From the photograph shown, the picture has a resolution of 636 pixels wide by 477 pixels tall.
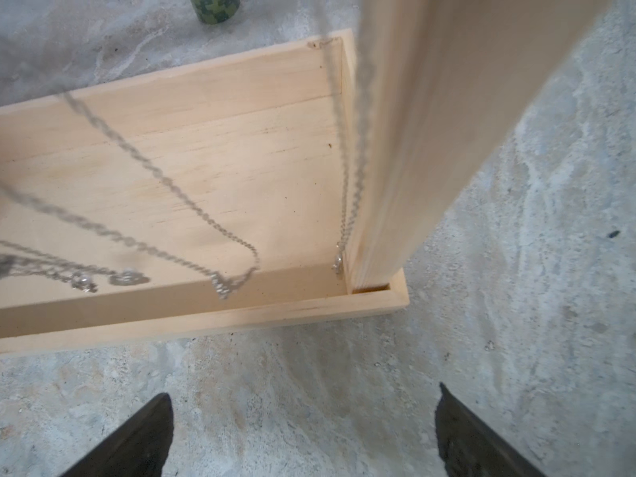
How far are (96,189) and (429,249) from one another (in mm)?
232

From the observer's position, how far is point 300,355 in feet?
0.472

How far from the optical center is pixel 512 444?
125 mm

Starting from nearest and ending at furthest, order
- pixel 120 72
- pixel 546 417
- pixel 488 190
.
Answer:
pixel 546 417 < pixel 488 190 < pixel 120 72

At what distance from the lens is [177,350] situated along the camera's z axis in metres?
0.149

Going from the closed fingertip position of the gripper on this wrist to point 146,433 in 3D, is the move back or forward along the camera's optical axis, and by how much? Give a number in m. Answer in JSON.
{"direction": "back", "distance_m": 0.021}

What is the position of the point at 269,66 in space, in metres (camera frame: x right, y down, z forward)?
(-0.032, -0.104, 0.178)

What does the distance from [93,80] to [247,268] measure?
0.218 m

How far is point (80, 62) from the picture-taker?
0.770 feet

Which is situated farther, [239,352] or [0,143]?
[0,143]

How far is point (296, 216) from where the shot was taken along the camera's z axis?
169 millimetres

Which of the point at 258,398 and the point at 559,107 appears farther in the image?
the point at 559,107

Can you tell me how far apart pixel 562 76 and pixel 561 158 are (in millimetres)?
58

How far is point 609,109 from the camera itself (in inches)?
6.98

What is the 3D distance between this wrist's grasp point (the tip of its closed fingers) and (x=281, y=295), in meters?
0.069

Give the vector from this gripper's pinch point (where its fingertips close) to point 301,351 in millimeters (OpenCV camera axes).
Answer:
(-4, 3, 52)

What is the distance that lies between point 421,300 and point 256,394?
10.2cm

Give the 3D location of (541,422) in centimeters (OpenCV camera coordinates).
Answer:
(10.4, 8.0, 12.7)

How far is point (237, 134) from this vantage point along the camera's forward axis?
0.632ft

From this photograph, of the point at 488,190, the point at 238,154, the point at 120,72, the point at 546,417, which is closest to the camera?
the point at 546,417

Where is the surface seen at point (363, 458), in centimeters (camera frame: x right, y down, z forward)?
(2.2, 10.0, 12.6)

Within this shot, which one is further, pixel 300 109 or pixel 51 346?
pixel 300 109

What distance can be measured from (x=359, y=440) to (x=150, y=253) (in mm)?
160

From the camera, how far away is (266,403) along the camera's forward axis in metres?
0.137

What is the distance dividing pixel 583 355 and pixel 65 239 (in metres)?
0.314

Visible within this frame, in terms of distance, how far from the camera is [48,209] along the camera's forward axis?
0.612 ft

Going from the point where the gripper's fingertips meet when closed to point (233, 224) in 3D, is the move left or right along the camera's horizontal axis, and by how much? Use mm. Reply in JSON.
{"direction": "left", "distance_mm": 50}
